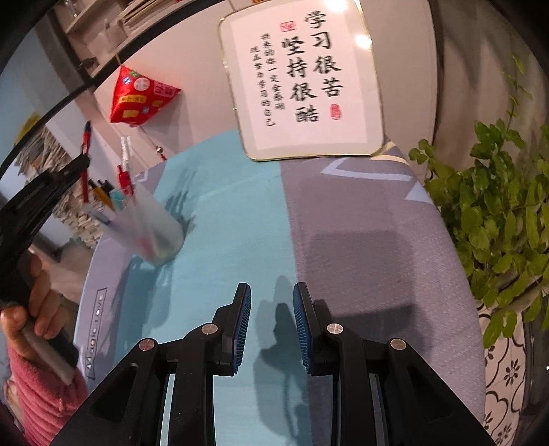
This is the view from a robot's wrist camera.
Give me the range from the camera to the surface at (433, 339). Answer in mm. Roughly is fine. Don't use digits.
one hundred eleven millimetres
Work out how far the surface at (199, 113) is from the surface at (223, 100). Answer in mm. Roughly is fine. Don't use digits.
eighty-eight millimetres
From the camera's viewpoint, is the surface at (223, 100) closer in than the surface at (140, 361)?
nope
Checking: how far is the surface at (199, 113) from my camera right now, in mm? Roughly is fine. Don't use digits.
five hundred twenty-nine millimetres
